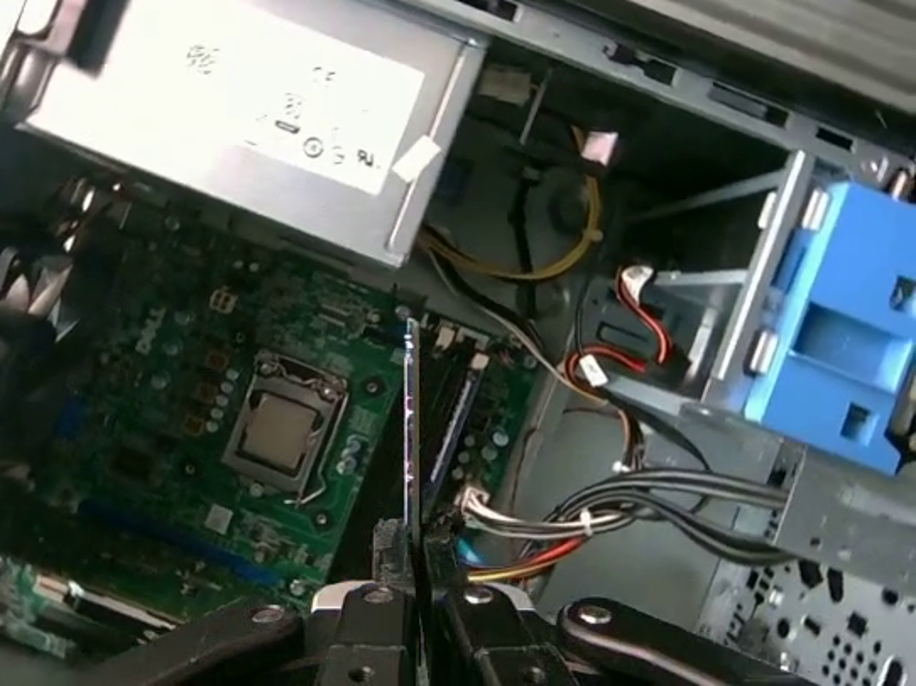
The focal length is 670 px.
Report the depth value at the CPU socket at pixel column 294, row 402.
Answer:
The camera is 351 mm from the CPU socket at pixel column 294, row 402.
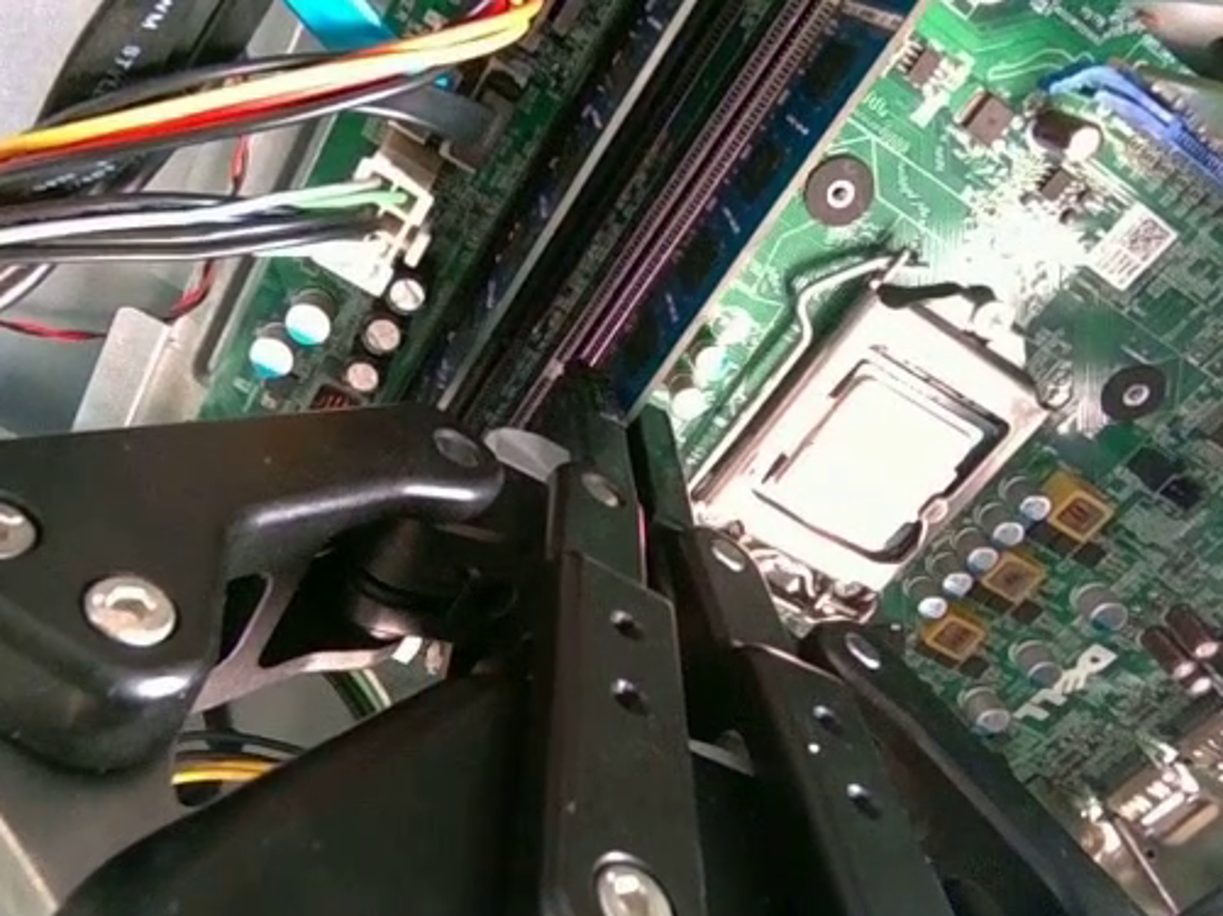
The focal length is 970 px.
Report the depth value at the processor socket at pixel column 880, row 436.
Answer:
The camera is 186 mm from the processor socket at pixel column 880, row 436.
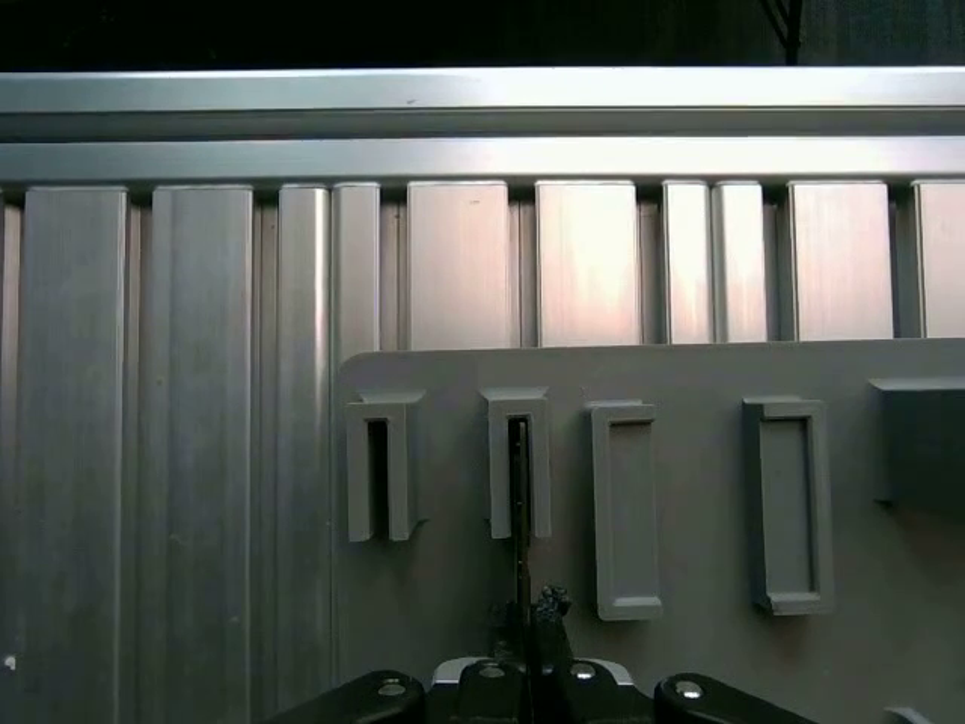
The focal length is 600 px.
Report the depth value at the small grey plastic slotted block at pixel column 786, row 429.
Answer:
The camera is 167 mm from the small grey plastic slotted block at pixel column 786, row 429.
